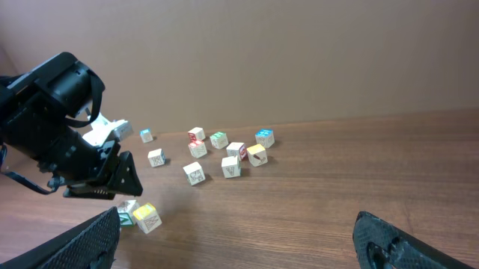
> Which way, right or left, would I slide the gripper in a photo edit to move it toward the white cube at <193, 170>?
Left.
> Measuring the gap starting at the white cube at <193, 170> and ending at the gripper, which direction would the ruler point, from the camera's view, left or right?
Right.
